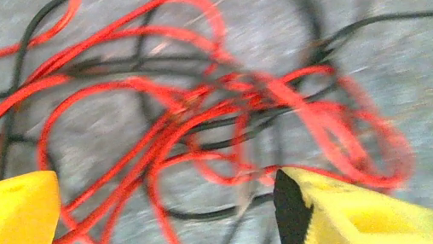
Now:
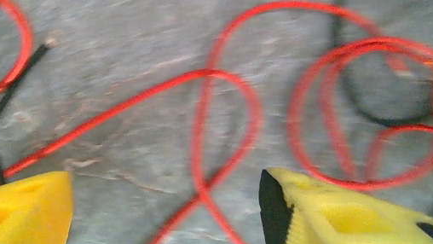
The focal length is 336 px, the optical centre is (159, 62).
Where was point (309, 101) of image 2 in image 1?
[362, 11]
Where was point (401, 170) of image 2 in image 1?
out of view
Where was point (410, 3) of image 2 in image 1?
out of view
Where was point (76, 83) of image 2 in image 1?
out of view
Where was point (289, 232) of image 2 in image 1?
on the gripper
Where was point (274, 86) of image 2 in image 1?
out of view
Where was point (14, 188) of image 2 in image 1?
on the gripper
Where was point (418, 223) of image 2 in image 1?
on the gripper
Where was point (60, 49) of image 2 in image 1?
out of view
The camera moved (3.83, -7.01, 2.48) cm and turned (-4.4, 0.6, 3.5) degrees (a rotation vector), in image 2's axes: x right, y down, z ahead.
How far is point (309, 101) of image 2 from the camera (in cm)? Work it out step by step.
In image 1: (362, 11)
Lens distortion: small
Corrected for the turn = (362, 11) rotated by (4.4, -0.6, -3.5) degrees = (356, -28)
Disparity in y = -28 - 101 = -129 px
Pixels from centre = -28 - 62 = -90 px
Depth = (focal length * move down - pixels from centre * move ahead) / disparity = (336 * (-7.01) - (-90) * 2.48) / (-129) = (-2355.36 - (-223.2)) / (-129) = -2132.16 / (-129) = 16.5 cm
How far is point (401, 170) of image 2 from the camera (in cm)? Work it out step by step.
In image 1: out of view, so can't triangulate
Depth ≈ 17.2 cm
